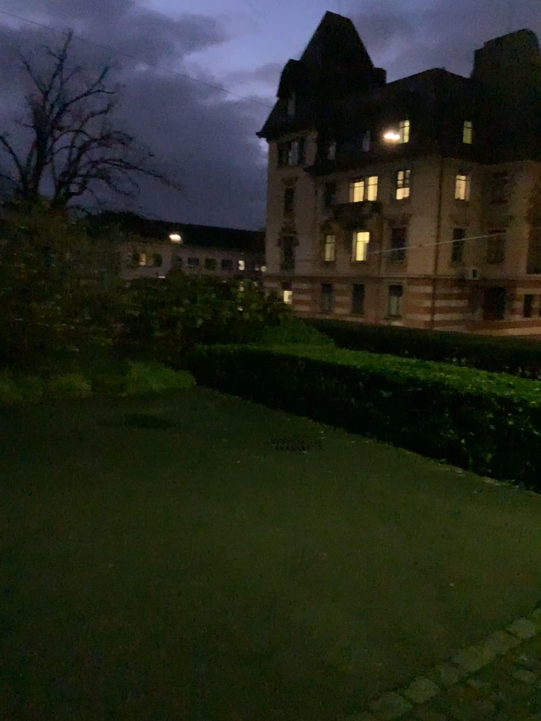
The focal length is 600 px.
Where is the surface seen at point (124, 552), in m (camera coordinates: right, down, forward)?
(-0.84, 1.15, 3.46)

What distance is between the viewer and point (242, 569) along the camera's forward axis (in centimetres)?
333

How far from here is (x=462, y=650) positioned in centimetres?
264

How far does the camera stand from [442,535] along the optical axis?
3.91 m

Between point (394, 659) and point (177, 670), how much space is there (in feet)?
3.00

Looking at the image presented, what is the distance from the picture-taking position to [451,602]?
305 centimetres

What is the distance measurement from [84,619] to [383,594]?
58.3 inches

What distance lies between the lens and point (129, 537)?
366 cm

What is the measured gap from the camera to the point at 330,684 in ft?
7.84

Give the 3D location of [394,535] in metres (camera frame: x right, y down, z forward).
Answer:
(0.81, 1.18, 3.89)

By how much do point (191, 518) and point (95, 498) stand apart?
772mm

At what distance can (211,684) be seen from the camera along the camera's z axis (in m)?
2.35

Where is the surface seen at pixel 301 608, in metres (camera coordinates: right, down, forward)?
(0.16, 1.25, 2.94)

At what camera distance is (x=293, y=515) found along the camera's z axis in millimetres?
4176

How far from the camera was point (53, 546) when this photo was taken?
3.49 metres
